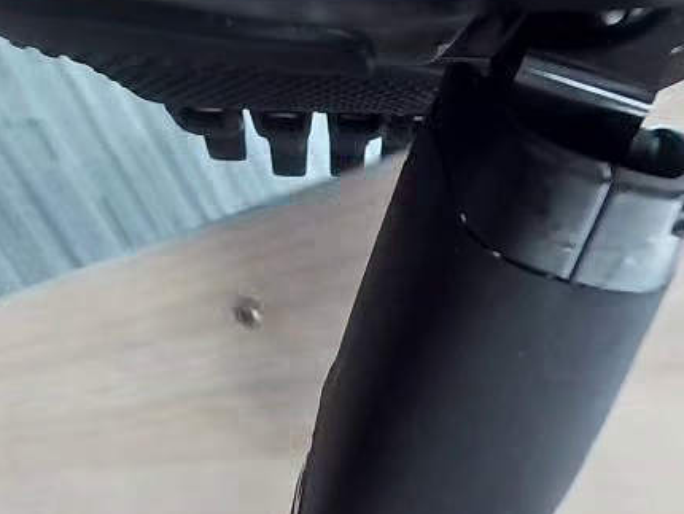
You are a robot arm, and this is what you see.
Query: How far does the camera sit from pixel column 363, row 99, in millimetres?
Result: Somewhere near 76mm.
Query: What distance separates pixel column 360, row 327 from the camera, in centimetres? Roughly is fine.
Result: About 6cm.
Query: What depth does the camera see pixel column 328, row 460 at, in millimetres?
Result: Depth: 62mm.
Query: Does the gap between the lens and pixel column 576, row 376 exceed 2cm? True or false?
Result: true
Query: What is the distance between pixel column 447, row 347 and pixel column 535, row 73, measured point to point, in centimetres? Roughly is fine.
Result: ~3cm
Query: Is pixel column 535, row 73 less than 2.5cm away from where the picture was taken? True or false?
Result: false
